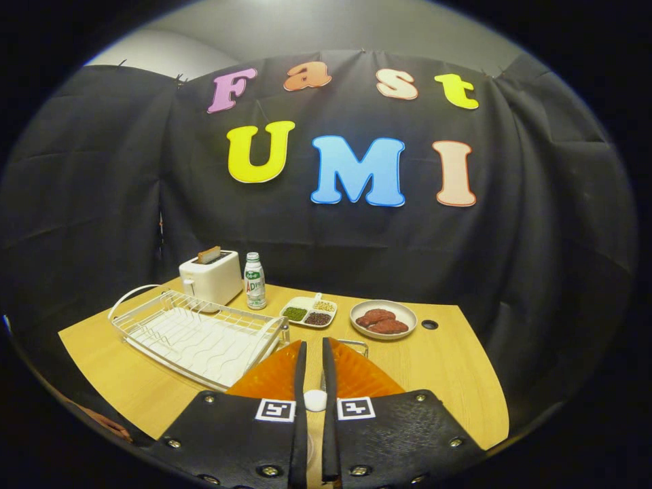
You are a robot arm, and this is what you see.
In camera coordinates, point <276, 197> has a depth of 0.835 m.
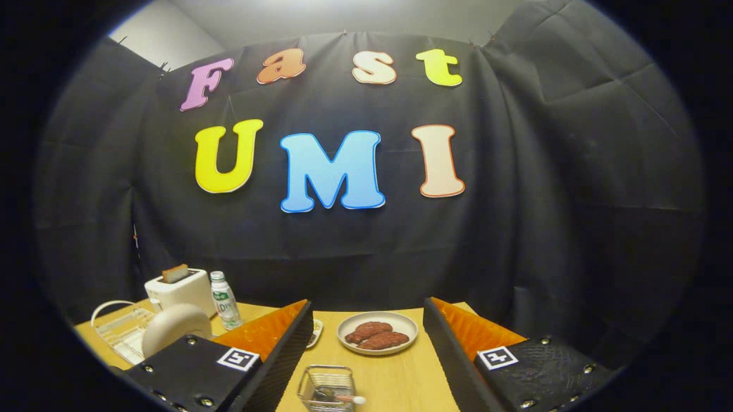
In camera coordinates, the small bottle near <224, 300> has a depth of 0.448 m.
